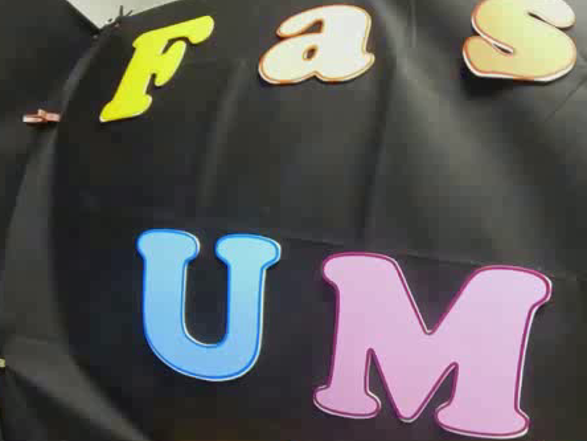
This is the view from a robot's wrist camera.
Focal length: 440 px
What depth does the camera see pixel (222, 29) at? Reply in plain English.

Looking through the camera, pixel (222, 29) is about 68.7 centimeters away.

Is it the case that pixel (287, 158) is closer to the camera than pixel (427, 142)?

no

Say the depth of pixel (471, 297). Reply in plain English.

The depth of pixel (471, 297) is 46.3 centimeters.

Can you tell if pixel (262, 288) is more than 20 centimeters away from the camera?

yes

